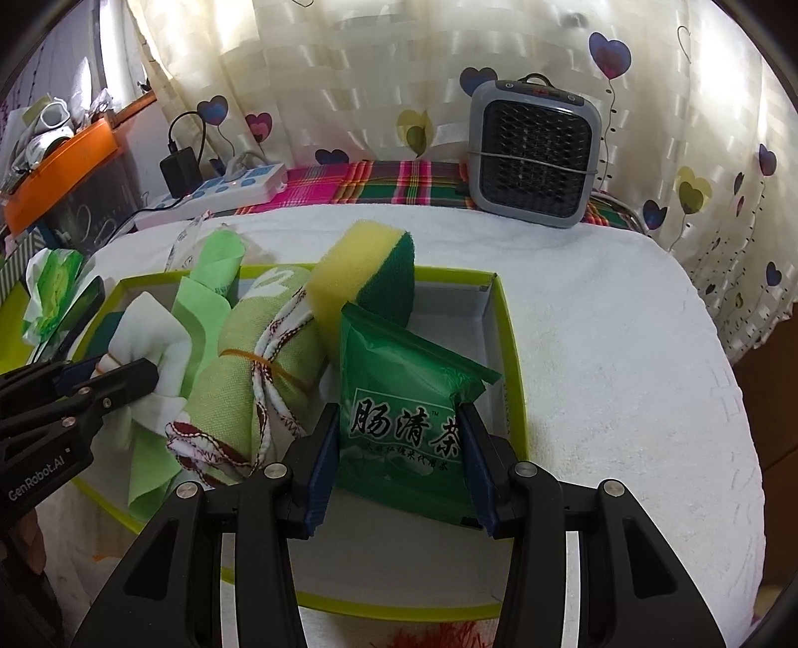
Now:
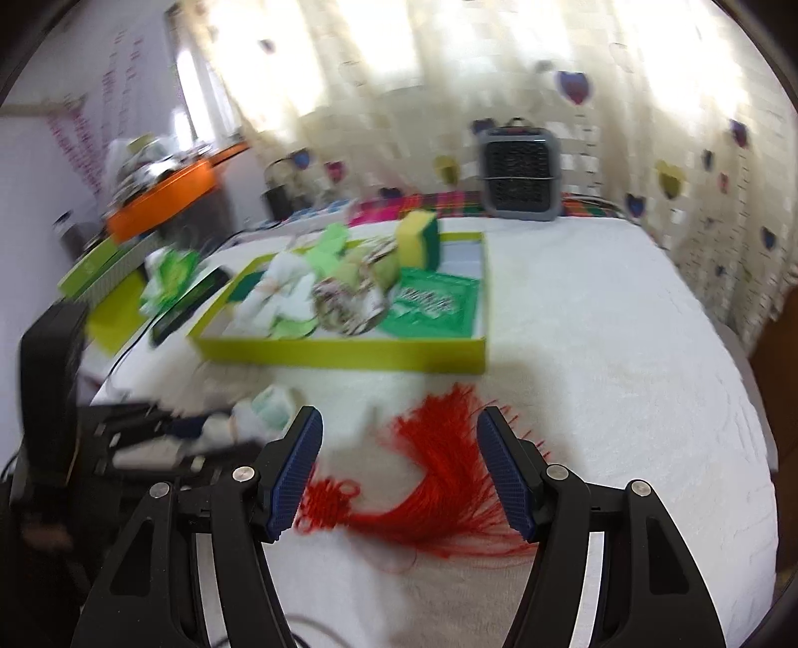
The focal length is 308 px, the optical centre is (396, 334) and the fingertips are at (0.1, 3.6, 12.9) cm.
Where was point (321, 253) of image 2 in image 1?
[200, 287]
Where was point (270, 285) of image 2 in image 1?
[117, 367]
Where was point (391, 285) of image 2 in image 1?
[320, 374]
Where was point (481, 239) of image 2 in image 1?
[489, 284]
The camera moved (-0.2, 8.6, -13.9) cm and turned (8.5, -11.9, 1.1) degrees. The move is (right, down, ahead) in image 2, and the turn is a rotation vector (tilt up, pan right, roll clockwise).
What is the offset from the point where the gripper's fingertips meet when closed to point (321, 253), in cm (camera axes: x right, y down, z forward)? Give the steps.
Match in image 1: (200, 287)
Lens distortion: large, but it has little effect on this depth
With the camera's turn undone = (200, 287) rotated by (-8.5, 11.9, -1.1) degrees = (282, 338)
Shift in y = 338 - 253 = 85 px
Pixels from centre = 338 - 334 = 4 px
Depth = (focal length * move down - pixels from centre * move ahead) / shift = (308 * 8.6 - 4 * (-13.9)) / 85 = (2648.8 - (-55.6)) / 85 = 2704.4 / 85 = 31.8 cm
Right of the camera ≈ -8.2 cm
Down from the camera ≈ -8.8 cm
Offset = (right, down, depth) - fingertips = (-8.2, -8.8, 31.8) - (0.1, 3.6, 12.9) = (-8.3, -12.4, 18.9) cm
Would the fingertips close on that exact spot? no
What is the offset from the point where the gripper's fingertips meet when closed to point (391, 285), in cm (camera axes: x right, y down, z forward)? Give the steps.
Match in image 1: (320, 374)
Lens distortion: small
With the camera's turn undone = (320, 374) rotated by (-8.5, 11.9, -1.1) degrees = (385, 421)
Shift in y = 421 - 285 = 136 px
Pixels from centre = 421 - 334 = 87 px
Depth = (focal length * move down - pixels from centre * move ahead) / shift = (308 * 8.6 - 87 * (-13.9)) / 136 = (2648.8 - (-1209.3)) / 136 = 3858.1 / 136 = 28.4 cm
Right of the camera = (x - centre x) * depth / focal length = (391 - 396) * 28.4 / 308 = -0.5 cm
Down from the camera = (y - centre y) * depth / focal length = (285 - 334) * 28.4 / 308 = -4.5 cm
Offset = (right, down, depth) - fingertips = (-0.5, -4.5, 28.4) - (0.1, 3.6, 12.9) = (-0.6, -8.1, 15.5) cm
Would the fingertips close on that exact spot? no
